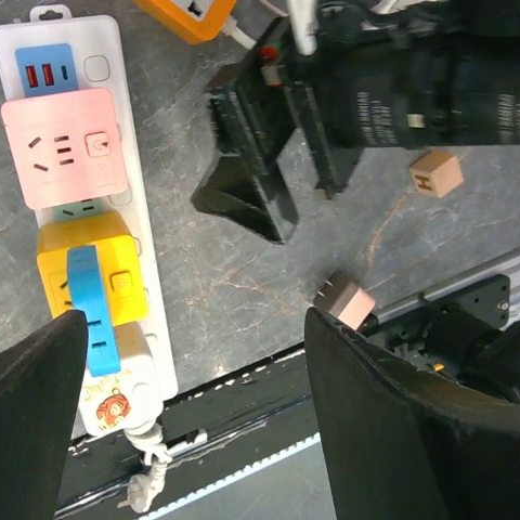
The yellow cube socket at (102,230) stays still: does the gripper need to go right to line up with it? Format: JSON -> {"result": false}
Moving the plug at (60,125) toward the white power strip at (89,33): up or down, as seen in the picture? Format: JSON -> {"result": "up"}
gripper left of the white power strip? Format: JSON -> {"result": false}
which direction does the plug need to go to line up with the gripper, right or left as seen in the picture? Format: JSON -> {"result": "right"}
The yellow cube socket stays where it is. Does the plug need to move up or down in the image to get there? Format: JSON -> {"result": "down"}
